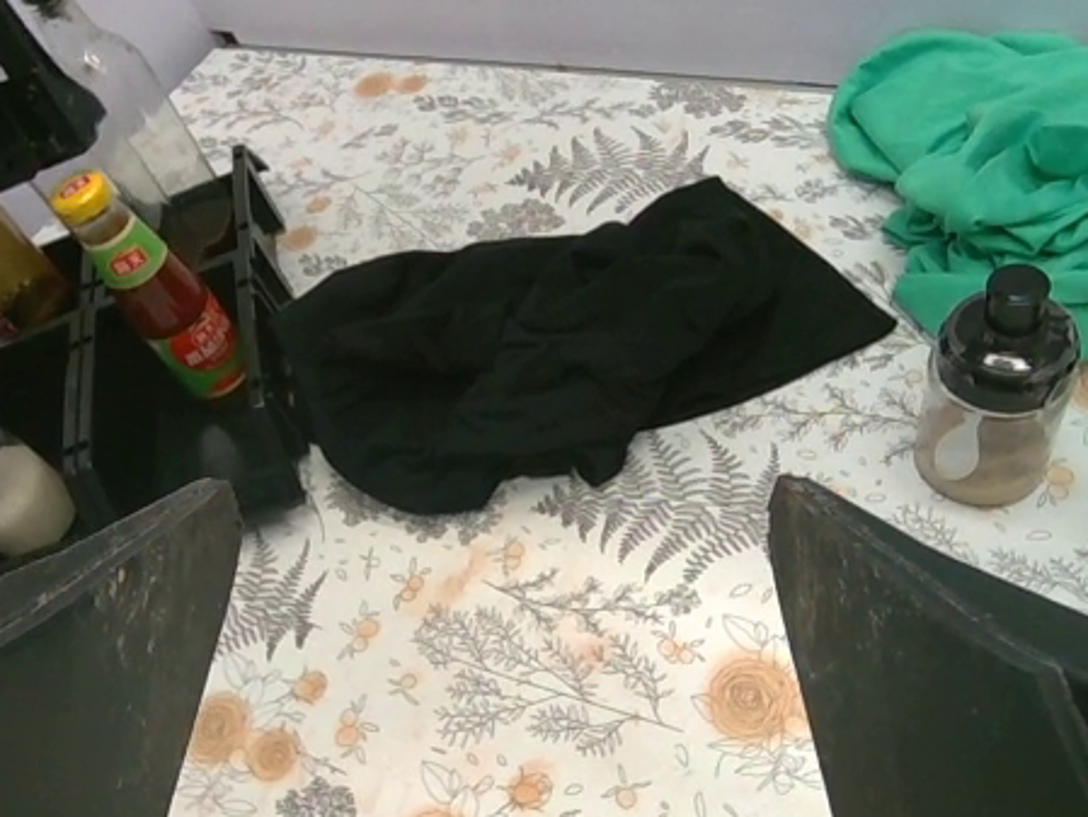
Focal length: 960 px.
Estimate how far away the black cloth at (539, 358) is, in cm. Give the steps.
Real span ≈ 35.6 cm
Edge pixels: (309, 414), (851, 284)
Apparent span = √((851 − 309)² + (414 − 284)²) = 557 px
Depth = focal length × real span / apparent span = 960 × 35.6 / 557 = 61.4 cm
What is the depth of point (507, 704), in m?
0.49
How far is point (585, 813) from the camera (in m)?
0.45
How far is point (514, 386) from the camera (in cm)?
53.7
